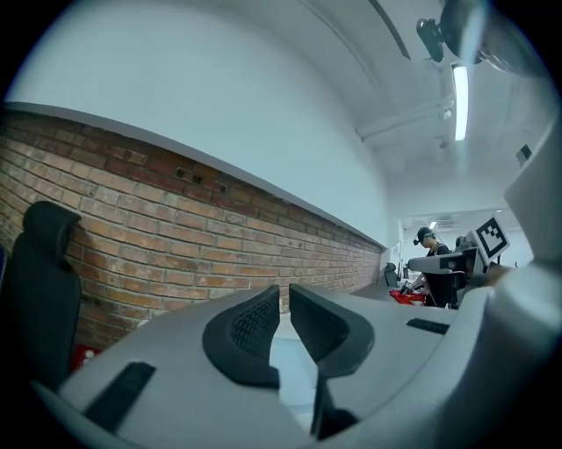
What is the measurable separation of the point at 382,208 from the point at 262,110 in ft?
7.714

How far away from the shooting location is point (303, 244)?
2.863 ft

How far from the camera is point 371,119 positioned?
4.308ft

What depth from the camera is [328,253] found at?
3.490 ft

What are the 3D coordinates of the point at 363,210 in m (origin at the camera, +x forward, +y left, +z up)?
(1.289, -0.876, 0.128)

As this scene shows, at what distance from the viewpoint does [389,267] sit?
2.039 m

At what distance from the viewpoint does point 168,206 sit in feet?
1.374

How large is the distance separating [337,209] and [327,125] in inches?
27.64

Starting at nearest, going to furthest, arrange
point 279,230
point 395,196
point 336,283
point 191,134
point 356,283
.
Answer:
point 191,134
point 279,230
point 336,283
point 356,283
point 395,196

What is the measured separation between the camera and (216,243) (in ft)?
1.756

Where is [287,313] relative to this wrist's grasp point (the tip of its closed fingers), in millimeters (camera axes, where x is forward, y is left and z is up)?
(631, -26, -520)

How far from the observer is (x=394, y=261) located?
247.0 centimetres

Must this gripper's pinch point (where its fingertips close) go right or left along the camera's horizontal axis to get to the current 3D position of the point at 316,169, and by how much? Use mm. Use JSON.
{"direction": "right", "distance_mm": 203}

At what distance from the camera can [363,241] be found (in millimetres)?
1626

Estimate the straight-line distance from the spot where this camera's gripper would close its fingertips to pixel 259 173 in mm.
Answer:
493

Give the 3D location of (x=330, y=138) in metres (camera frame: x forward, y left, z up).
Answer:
(0.927, -0.388, 0.675)

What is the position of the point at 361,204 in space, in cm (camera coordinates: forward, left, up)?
(124.1, -81.3, 18.7)

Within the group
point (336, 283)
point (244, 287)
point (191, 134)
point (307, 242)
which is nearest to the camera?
point (191, 134)

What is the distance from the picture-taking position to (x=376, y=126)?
4.131 ft

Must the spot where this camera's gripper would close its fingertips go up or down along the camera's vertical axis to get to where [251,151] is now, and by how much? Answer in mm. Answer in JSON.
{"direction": "up", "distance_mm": 347}

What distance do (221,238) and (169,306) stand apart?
36.9 centimetres

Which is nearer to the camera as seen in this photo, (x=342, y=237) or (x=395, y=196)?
(x=342, y=237)

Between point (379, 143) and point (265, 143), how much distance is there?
2.372m

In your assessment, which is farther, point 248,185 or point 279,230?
point 279,230

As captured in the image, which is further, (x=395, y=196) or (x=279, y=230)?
(x=395, y=196)

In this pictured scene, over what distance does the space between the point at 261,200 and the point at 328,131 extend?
83.4cm

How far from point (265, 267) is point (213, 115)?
730 millimetres
